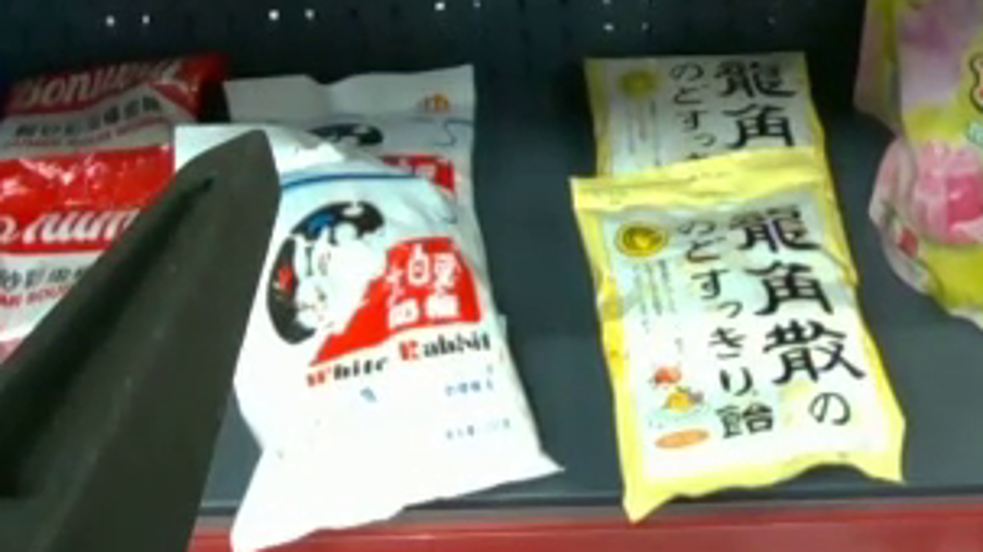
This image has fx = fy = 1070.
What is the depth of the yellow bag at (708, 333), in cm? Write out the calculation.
Physical size ≈ 10.4 cm
Endpoints: (608, 350), (858, 309)
Size in pixels = √((858 − 608)² + (350 − 309)²) = 253 px
Depth = focal length × physical size / size in pixels = 1070 × 10.4 / 253 = 44.0 cm
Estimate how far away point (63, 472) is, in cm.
7.9
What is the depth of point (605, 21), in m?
0.53
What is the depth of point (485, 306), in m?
0.42
